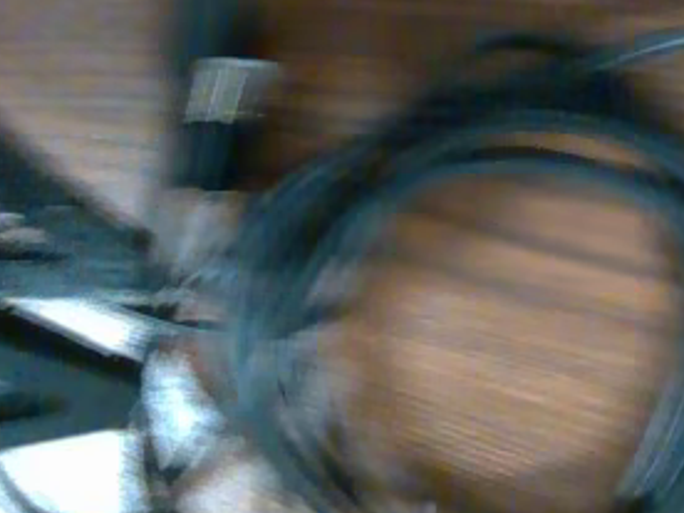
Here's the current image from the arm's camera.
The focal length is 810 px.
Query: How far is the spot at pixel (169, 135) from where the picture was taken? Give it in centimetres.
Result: Around 18.7cm
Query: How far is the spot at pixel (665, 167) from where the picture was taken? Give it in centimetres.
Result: Around 13.7cm
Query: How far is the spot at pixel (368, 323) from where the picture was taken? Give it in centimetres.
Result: Around 17.2cm
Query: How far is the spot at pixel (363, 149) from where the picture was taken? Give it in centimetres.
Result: Around 15.9cm
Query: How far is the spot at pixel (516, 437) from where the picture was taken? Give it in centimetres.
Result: Around 15.9cm
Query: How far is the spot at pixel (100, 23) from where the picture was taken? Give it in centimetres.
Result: Around 19.8cm
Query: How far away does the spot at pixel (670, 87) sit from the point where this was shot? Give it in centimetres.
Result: Around 13.6cm
